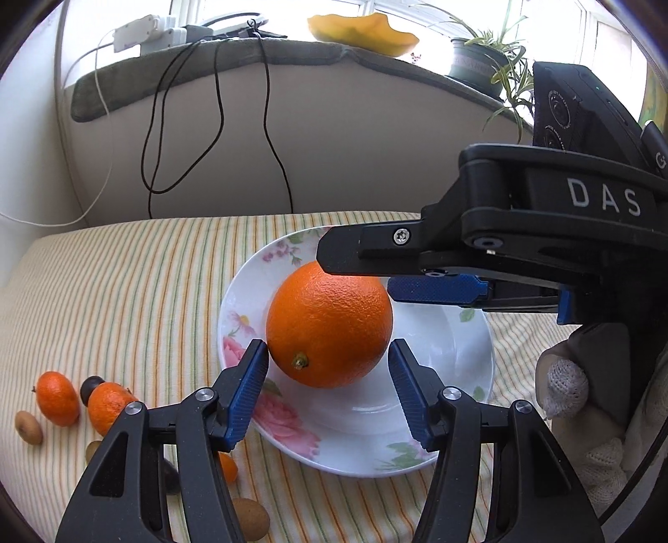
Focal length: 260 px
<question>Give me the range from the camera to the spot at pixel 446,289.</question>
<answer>Its depth is about 11.9 cm.</answer>
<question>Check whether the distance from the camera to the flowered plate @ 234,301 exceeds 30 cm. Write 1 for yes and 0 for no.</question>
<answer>0</answer>
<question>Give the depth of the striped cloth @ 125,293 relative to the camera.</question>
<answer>16.1 cm.</answer>
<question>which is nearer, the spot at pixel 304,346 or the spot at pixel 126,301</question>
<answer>The nearer one is the spot at pixel 304,346.</answer>
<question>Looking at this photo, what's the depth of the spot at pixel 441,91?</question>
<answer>Maybe 29.7 cm.</answer>
